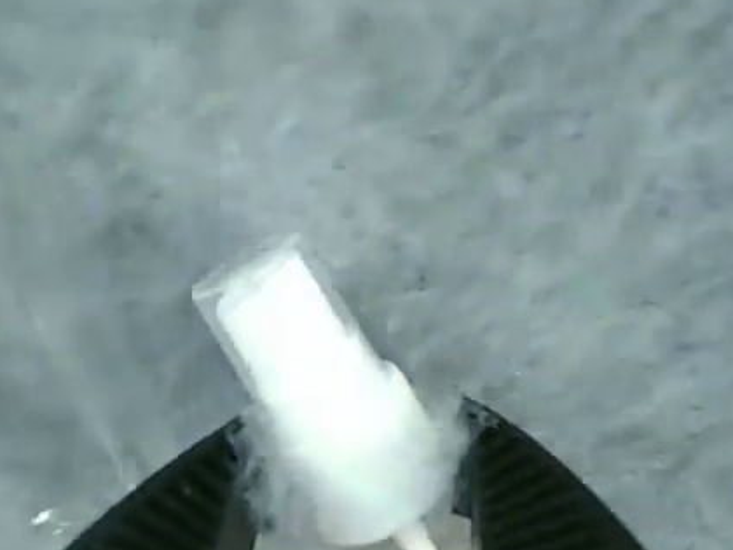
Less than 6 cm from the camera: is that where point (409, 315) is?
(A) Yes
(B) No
B
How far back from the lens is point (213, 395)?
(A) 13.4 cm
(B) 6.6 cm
A
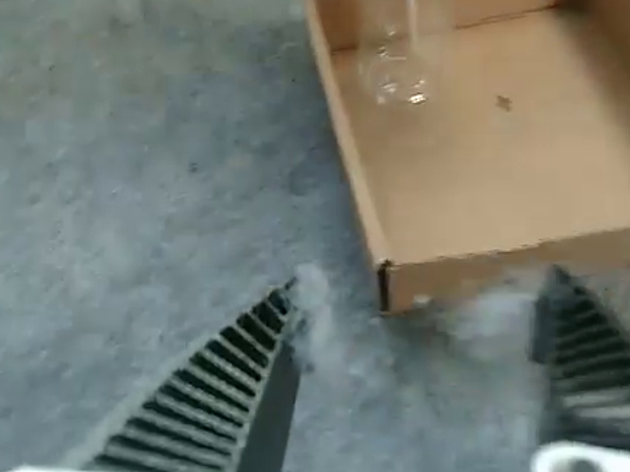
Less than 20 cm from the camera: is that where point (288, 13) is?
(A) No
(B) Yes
A
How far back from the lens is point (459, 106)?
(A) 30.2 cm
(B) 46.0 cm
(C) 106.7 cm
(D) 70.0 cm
A
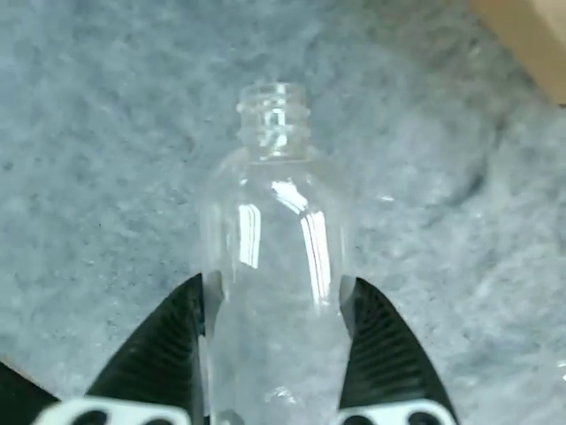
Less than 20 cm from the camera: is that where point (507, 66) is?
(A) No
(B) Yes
B
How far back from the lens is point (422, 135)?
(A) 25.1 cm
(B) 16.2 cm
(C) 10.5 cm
B
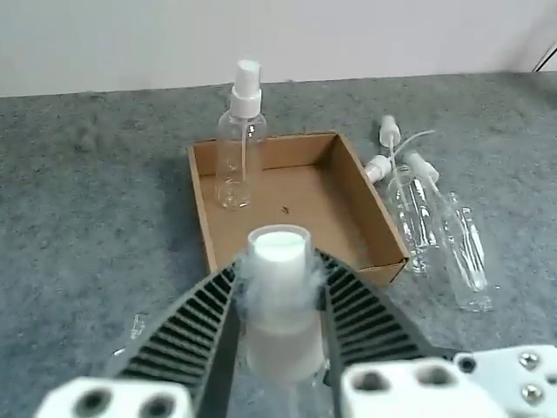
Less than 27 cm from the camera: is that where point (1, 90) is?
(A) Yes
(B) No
B
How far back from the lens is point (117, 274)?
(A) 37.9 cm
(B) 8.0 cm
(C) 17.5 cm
A
